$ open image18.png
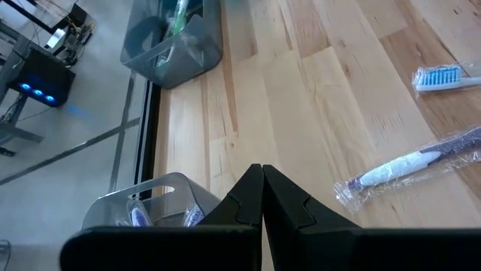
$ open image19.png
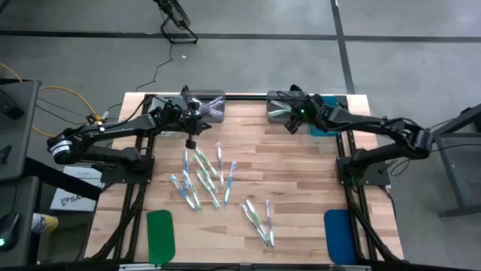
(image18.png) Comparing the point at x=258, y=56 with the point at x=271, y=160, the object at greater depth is the point at x=258, y=56.
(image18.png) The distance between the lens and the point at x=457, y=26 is 23.1 centimetres.
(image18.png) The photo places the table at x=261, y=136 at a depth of 28.9 centimetres.
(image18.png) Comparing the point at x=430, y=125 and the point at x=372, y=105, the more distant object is the point at x=372, y=105.
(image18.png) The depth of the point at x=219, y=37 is 39.4 centimetres.
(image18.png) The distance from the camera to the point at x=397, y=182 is 20.0 centimetres.
